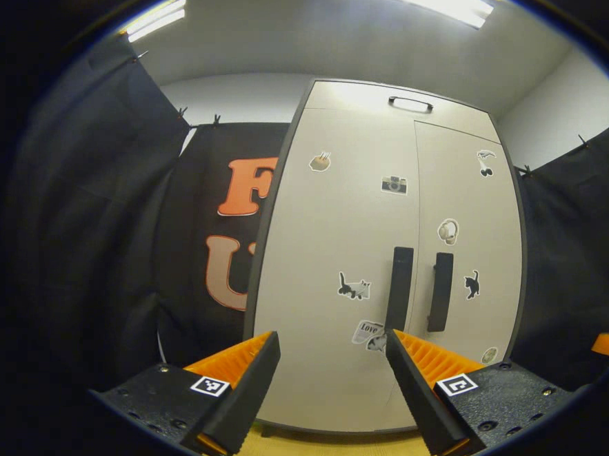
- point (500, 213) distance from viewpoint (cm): 30.7
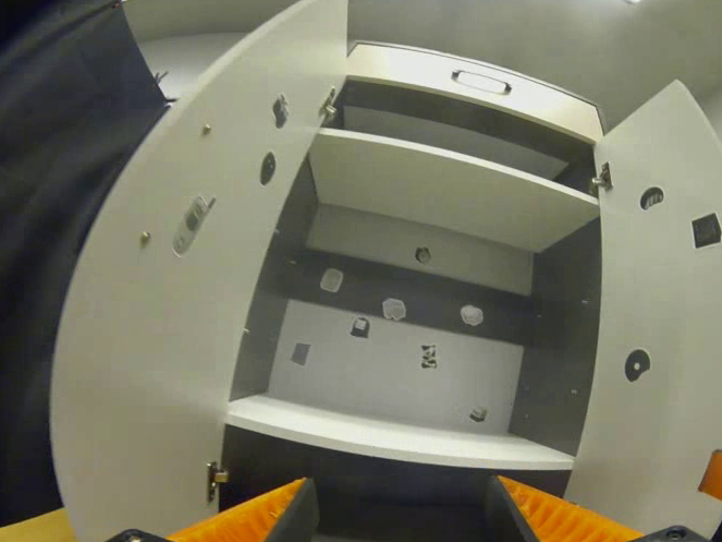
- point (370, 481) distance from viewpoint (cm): 54.5
